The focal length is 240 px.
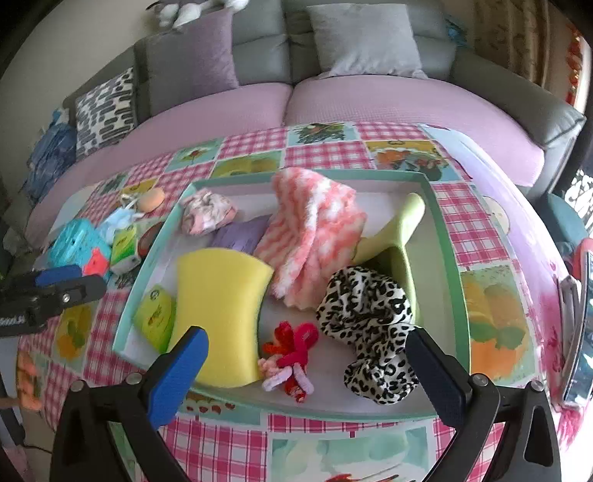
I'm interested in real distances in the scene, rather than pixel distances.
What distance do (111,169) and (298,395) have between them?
763 millimetres

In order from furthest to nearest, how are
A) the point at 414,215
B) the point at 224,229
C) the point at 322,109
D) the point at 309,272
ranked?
the point at 322,109 > the point at 224,229 > the point at 309,272 > the point at 414,215

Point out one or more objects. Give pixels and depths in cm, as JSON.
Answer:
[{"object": "tray", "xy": [439, 276], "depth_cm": 17.4}]

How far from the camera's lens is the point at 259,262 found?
0.514 ft

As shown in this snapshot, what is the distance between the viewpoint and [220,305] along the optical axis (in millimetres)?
149

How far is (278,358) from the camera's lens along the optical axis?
0.476 ft

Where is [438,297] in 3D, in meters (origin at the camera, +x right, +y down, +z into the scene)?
(0.117, 0.044, 0.166)

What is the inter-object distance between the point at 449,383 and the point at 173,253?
0.920 ft

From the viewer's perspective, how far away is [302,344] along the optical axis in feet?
0.49

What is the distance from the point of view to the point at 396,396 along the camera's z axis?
10.3 cm

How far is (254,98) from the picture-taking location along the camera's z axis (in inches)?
24.79

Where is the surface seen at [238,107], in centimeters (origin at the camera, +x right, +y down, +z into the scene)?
(-16.5, -38.0, 58.2)

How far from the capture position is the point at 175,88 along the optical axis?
2.323ft

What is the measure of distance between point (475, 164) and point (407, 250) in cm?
22.8

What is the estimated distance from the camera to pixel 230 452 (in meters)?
0.12

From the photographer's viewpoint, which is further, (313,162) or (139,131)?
(139,131)

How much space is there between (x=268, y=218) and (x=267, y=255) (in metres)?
0.06
